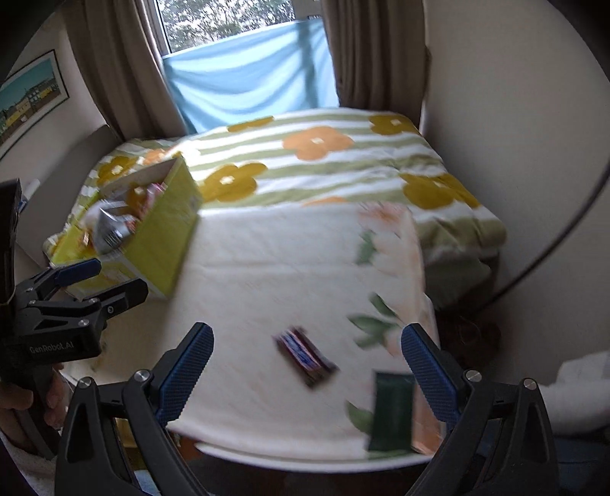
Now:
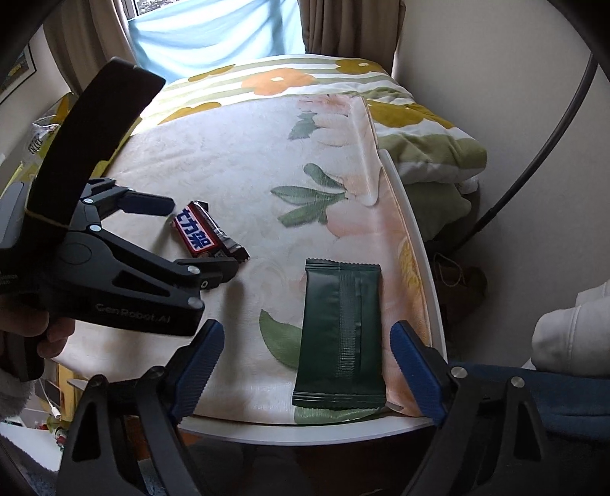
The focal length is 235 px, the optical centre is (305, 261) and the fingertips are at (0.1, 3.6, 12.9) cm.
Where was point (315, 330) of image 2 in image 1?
[381, 413]
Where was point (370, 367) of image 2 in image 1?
[407, 430]
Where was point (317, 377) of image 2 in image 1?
[380, 437]
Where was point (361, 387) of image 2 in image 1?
[402, 440]
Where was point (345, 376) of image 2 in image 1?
[394, 435]
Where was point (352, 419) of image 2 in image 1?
[396, 456]
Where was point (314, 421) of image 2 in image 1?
[377, 458]
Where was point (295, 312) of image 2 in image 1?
[367, 402]
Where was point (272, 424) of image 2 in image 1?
[354, 461]
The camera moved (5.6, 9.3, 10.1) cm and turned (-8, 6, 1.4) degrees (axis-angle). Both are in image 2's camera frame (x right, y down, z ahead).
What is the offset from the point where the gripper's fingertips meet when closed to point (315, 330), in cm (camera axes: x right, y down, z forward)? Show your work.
Same point in image 1: (381, 413)
Lens distortion: too large to triangulate
Depth ≈ 13.9 cm
Right of the camera = (x − centre x) × depth ÷ focal length = (315 − 305) × 13.9 ÷ 235 = 0.6 cm
Down from the camera = (y − centre y) × depth ÷ focal length = (330 − 261) × 13.9 ÷ 235 = 4.1 cm
From the fingertips = (right, down, depth) − fingertips = (0.6, 4.1, 13.9) − (0.1, 3.6, 12.9) = (0.5, 0.5, 1.0) cm
Would the fingertips close on that exact spot? maybe
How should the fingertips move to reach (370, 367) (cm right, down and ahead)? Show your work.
Same point in image 1: (407, 430)
Lens distortion: too large to triangulate
Depth ≈ 12.4 cm
Right of the camera ≈ 3.8 cm
Down from the camera ≈ 6.3 cm
From the fingertips = (right, down, depth) − fingertips = (3.8, 6.3, 12.4) − (0.1, 3.6, 12.9) = (3.7, 2.7, -0.5) cm
Would the fingertips close on that exact spot? no
